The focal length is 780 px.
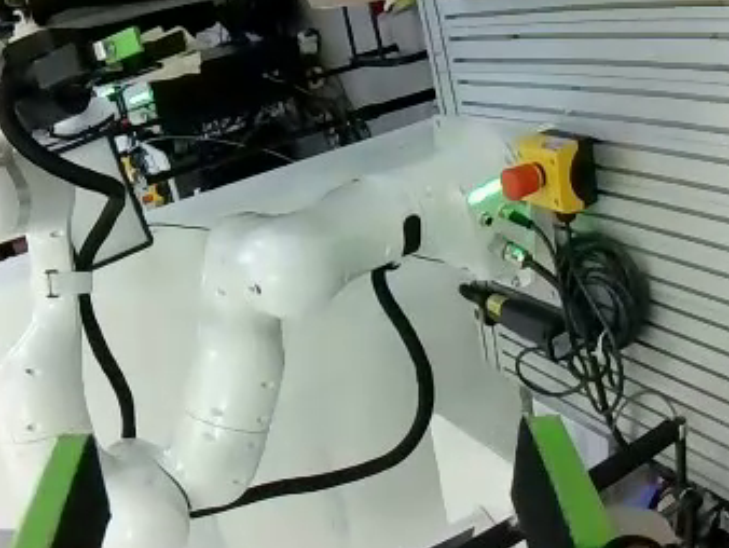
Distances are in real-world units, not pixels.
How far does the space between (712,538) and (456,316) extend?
0.715 m

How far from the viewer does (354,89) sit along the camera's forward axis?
3.152 m

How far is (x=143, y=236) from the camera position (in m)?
1.130

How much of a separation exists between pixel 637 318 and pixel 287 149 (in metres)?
2.933

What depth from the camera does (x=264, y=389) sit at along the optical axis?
34.13 inches

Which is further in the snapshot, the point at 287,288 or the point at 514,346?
the point at 514,346

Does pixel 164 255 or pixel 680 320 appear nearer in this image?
pixel 680 320

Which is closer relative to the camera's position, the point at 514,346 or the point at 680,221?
the point at 680,221

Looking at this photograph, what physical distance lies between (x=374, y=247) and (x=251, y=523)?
1451 mm

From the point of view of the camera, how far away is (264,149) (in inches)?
139.30

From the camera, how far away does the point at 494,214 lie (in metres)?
0.961

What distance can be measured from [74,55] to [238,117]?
109.82 inches

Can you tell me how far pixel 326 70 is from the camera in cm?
314.6

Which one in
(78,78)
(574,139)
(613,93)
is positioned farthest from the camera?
(574,139)

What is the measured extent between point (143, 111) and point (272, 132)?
71.9 cm

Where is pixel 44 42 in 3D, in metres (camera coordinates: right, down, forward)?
(-0.307, -0.221, 0.686)

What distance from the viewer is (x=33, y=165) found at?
2.507 ft

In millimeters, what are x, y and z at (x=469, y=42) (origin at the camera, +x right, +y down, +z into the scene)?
(141, -303, 997)

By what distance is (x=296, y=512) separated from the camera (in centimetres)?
217.8

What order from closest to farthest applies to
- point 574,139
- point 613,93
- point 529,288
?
1. point 613,93
2. point 574,139
3. point 529,288

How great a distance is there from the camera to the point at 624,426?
3.228 feet

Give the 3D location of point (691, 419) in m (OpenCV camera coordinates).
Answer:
(0.386, 0.175, 0.864)

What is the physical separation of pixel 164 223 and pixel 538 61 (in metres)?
0.613
